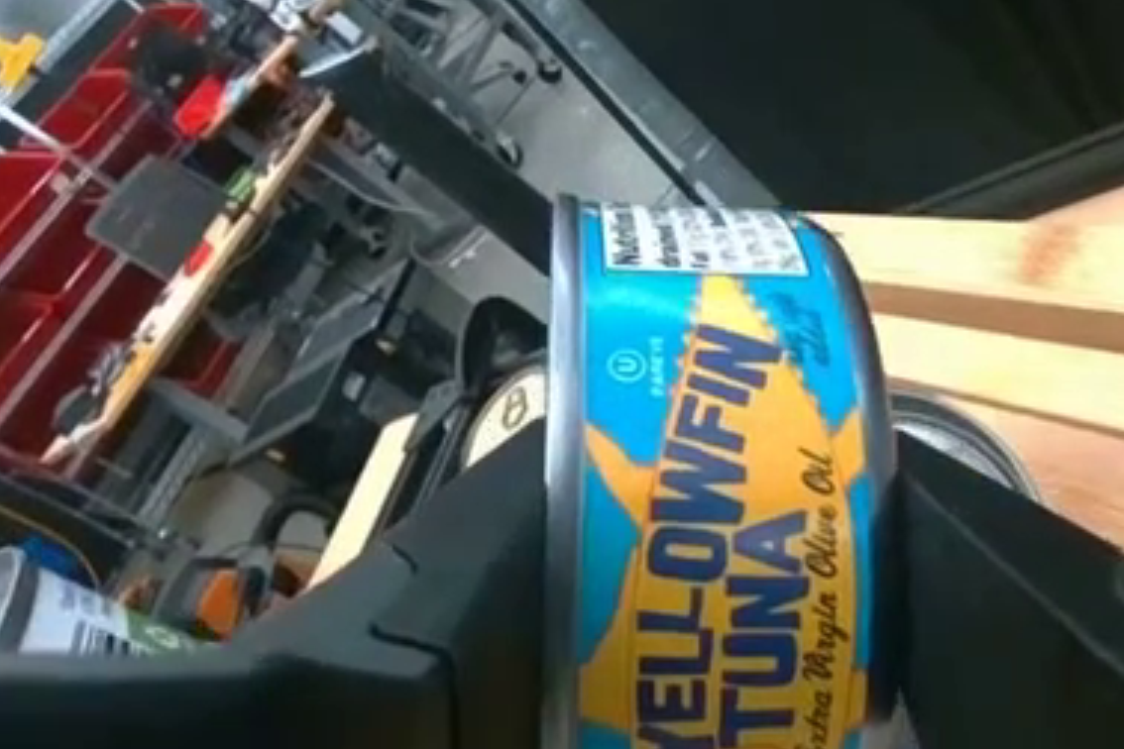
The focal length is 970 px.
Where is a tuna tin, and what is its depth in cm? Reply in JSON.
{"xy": [718, 509], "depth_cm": 8.3}
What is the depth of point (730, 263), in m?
0.10
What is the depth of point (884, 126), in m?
1.50
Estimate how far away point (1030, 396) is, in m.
0.18
